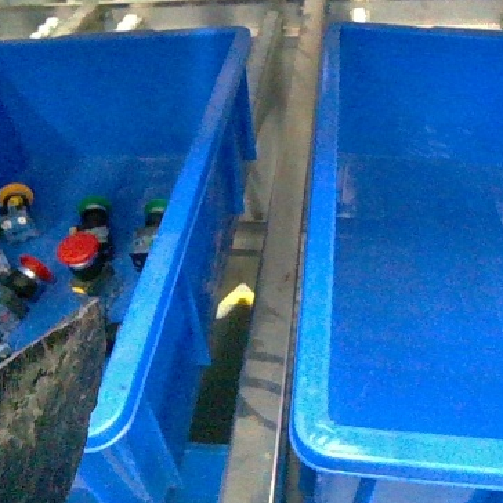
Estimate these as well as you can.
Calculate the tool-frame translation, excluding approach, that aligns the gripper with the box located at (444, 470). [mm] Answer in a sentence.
In gripper coordinates, pointing the fingers straight at the box located at (444, 470) calls for a shift of 66 mm to the right and 157 mm down.
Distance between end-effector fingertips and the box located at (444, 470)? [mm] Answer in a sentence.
The distance from the fingertips to the box located at (444, 470) is 187 mm.
